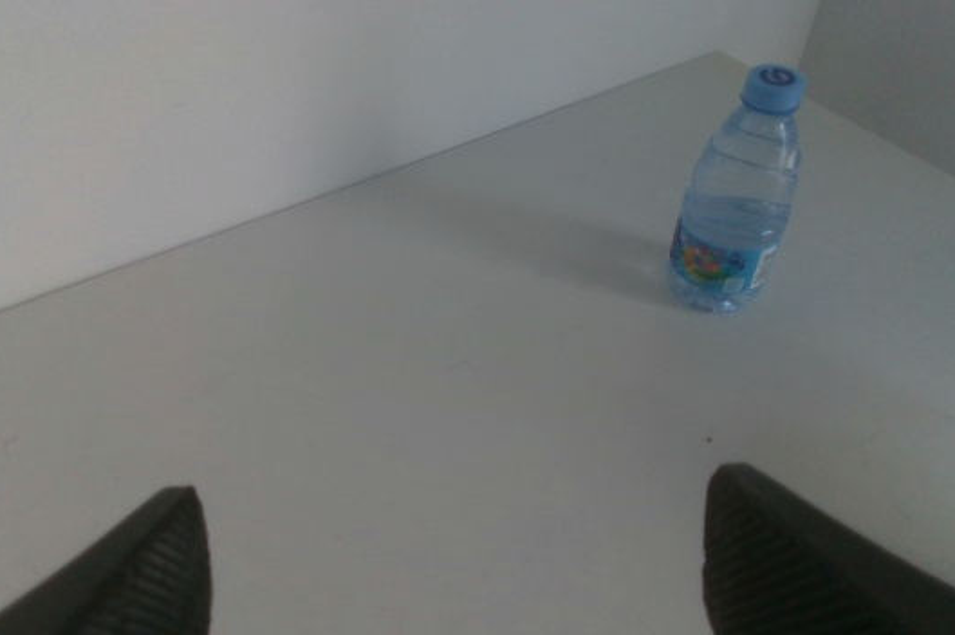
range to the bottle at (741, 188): 48.8 centimeters
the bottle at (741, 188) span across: 6.0 centimeters
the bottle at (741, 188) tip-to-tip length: 15.9 centimeters
